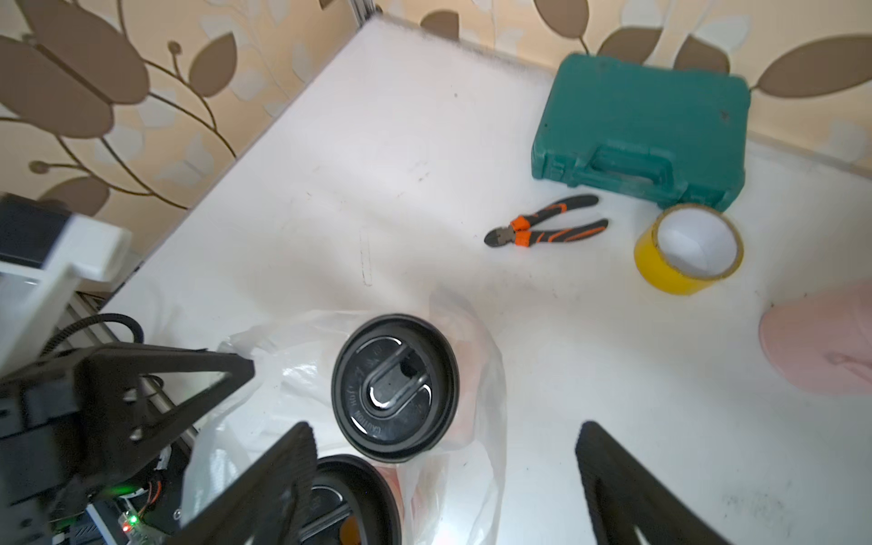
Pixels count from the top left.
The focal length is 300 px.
**The black lid at (395, 373) right of the gripper?
Options: No | Yes**
No

**What is the depth value of the black lid at (395, 373)?
Options: 101 cm | 35 cm | 59 cm | 21 cm**
21 cm

